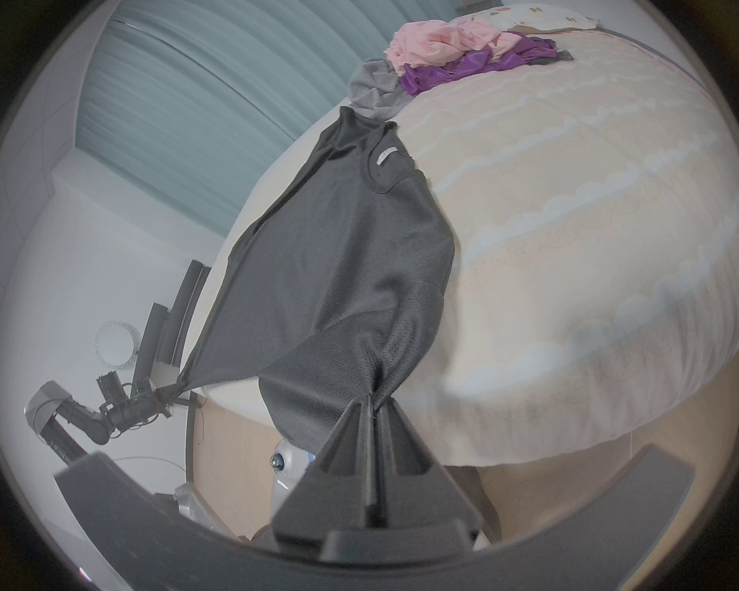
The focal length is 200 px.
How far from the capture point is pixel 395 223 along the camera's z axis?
16.0 centimetres

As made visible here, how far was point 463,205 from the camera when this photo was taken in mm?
134

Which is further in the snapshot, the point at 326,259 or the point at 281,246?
the point at 281,246

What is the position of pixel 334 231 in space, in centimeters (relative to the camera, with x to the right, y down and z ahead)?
(-4.0, -7.1, 21.3)

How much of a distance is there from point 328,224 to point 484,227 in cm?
17.1

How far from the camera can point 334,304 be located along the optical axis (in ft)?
0.535

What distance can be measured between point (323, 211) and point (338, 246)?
9.6cm

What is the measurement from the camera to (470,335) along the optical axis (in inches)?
3.99

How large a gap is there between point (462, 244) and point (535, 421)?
111 mm

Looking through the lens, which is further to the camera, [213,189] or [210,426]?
[213,189]

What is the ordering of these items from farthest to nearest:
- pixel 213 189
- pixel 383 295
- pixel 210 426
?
pixel 213 189 → pixel 210 426 → pixel 383 295

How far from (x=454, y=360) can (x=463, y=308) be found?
3.0cm

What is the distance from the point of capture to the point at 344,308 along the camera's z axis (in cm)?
15.9

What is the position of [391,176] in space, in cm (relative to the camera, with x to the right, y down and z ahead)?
(2.1, -12.1, 18.4)

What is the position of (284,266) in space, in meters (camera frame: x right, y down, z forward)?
(-0.118, -0.040, 0.262)

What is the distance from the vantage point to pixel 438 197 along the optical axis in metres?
0.149

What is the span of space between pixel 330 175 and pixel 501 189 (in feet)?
0.895

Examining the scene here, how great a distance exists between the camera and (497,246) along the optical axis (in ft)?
0.355

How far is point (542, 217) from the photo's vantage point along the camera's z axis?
9.5 centimetres

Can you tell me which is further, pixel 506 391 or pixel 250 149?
pixel 250 149

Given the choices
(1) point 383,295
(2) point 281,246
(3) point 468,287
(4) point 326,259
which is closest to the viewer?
(3) point 468,287

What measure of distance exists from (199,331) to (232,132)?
1.656 m

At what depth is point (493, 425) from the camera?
0.264 ft
